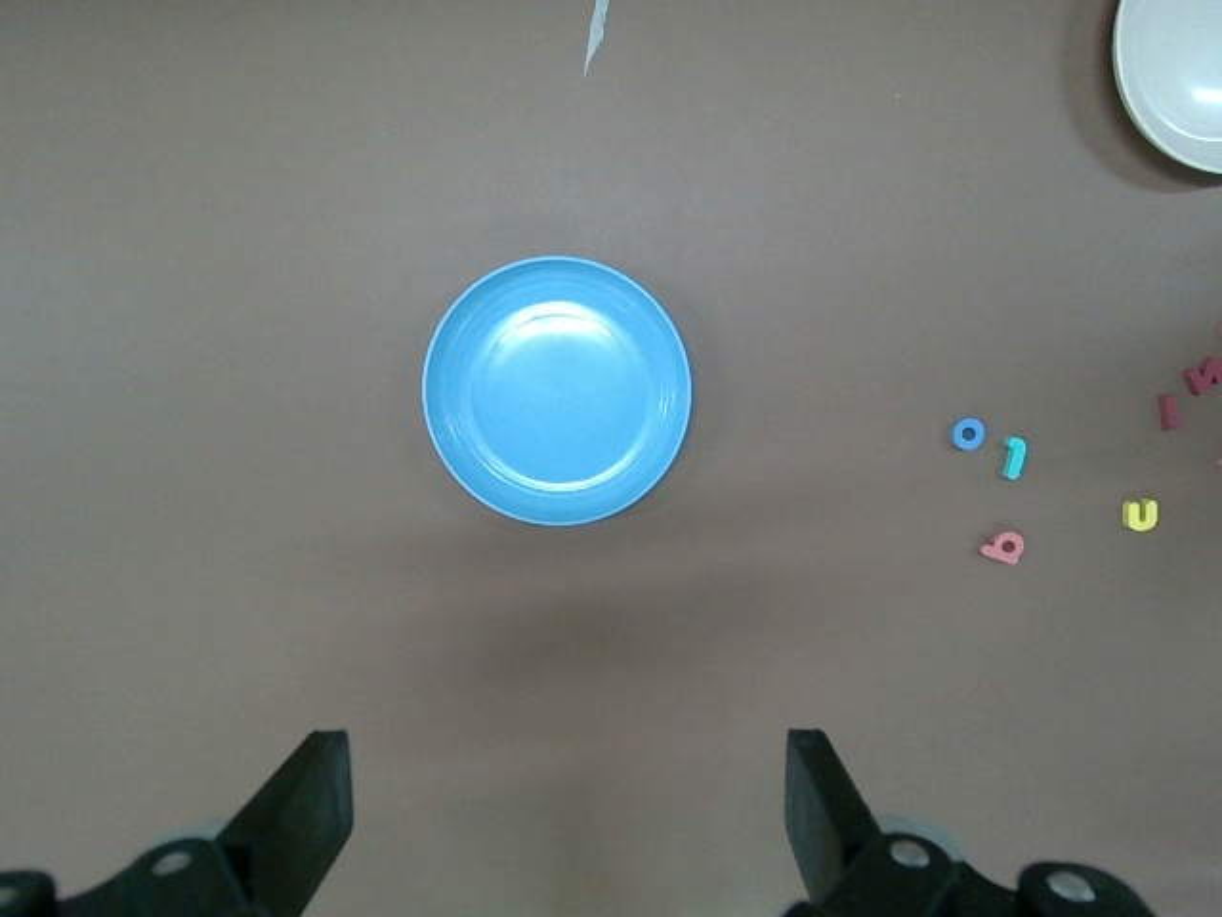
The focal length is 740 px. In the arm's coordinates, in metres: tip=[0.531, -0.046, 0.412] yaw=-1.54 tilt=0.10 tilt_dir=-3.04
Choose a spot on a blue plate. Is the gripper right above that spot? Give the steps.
Blue plate: at (558, 377)
Where the gripper would land: (599, 448)
Gap right in the picture: about -0.029 m
Gap up in the picture: about 0.055 m
Picture right, in the arm's axes = (cos(yaw), sin(yaw)) = (cos(-1.54), sin(-1.54)) = (0.031, -1.000)
Picture up, in the arm's axes = (-sin(yaw), cos(yaw)) = (1.000, 0.031)
Move = gap right * picture right + gap up * picture up = -0.029 * (0.031, -1.000) + 0.055 * (1.000, 0.031) = (0.054, 0.031) m
New position = tip + move = (0.531, -0.046) + (0.054, 0.031) = (0.585, -0.015) m
Distance to move = sqrt(0.054^2 + 0.031^2) = 0.062 m
Lined up (within 0.02 m)? 0.062 >= 0.02, so no
